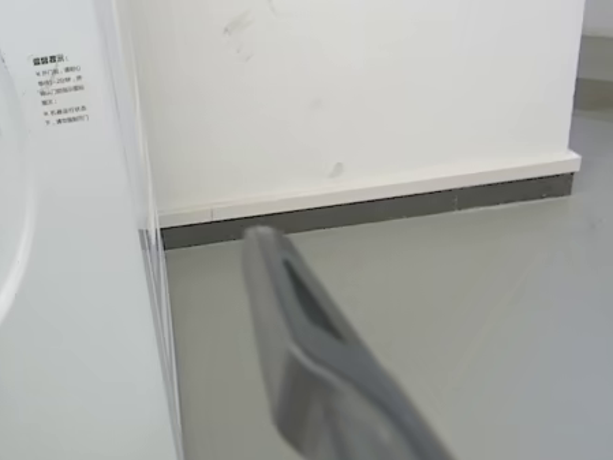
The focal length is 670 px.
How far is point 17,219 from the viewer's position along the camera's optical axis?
453mm

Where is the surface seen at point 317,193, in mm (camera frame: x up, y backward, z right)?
(61, -1160, 11)

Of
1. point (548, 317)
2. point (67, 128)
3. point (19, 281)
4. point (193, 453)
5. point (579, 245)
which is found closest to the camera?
point (67, 128)

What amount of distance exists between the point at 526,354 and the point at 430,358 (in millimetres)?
111

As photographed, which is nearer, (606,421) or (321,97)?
(606,421)

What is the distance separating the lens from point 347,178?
1160 mm

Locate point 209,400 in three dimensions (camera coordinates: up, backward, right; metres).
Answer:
(-0.215, -0.857, -0.121)

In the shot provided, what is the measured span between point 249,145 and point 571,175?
53.6 centimetres

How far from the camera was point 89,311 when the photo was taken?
490 millimetres

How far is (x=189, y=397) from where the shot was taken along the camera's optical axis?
0.855 m

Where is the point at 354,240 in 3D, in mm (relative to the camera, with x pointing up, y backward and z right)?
(-17, -1171, 69)

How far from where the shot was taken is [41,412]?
1.743 feet

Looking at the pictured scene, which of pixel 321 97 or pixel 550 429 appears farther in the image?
pixel 321 97

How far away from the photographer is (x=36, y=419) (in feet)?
1.749

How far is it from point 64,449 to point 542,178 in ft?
3.063

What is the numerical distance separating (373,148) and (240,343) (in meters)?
0.395

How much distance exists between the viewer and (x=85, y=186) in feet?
1.433

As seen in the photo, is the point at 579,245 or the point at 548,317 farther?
the point at 579,245

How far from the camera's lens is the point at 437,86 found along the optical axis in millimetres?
1122

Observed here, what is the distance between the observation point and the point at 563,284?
1063mm

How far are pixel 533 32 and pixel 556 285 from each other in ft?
1.221

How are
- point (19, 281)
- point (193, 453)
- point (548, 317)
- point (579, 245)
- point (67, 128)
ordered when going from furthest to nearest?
point (579, 245)
point (548, 317)
point (193, 453)
point (19, 281)
point (67, 128)

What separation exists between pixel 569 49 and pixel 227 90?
0.510 m
